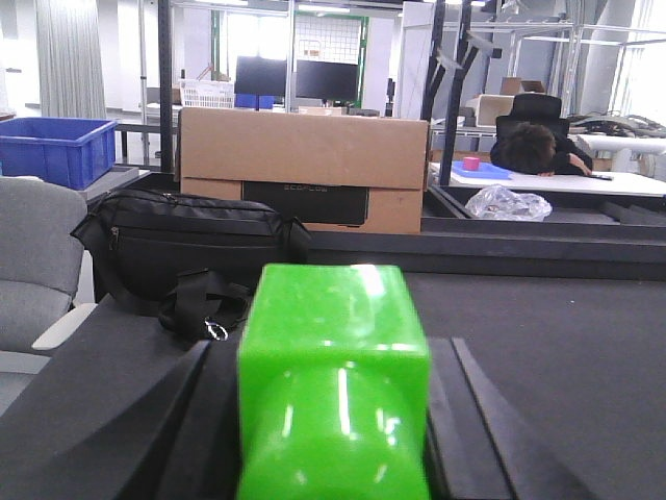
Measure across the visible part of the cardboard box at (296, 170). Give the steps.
Physical span ~ 45.6 cm
Edge pixels: (177, 164), (425, 178)
Span in pixels = sqrt((425 - 177)**2 + (178 - 164)**2) = 248 px
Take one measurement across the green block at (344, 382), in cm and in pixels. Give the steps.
Physical span ~ 3.0 cm
Edge pixels: (238, 382), (428, 382)
Span in pixels = 428 - 238 = 190 px
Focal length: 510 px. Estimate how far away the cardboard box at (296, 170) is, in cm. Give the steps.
Distance from the camera = focal length * physical span / span in pixels = 510 * 45.6 / 248 = 93.8 cm
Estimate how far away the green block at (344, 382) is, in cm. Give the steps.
Distance from the camera = focal length * physical span / span in pixels = 510 * 3.0 / 190 = 8.1 cm
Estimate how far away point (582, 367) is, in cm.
69.0
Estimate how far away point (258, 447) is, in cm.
7.6
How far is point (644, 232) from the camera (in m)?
1.208
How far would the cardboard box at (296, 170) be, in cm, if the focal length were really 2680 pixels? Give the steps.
Distance from the camera = focal length * physical span / span in pixels = 2680 * 45.6 / 248 = 492.8 cm
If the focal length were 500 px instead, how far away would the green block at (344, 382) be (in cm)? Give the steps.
Distance from the camera = focal length * physical span / span in pixels = 500 * 3.0 / 190 = 7.9 cm
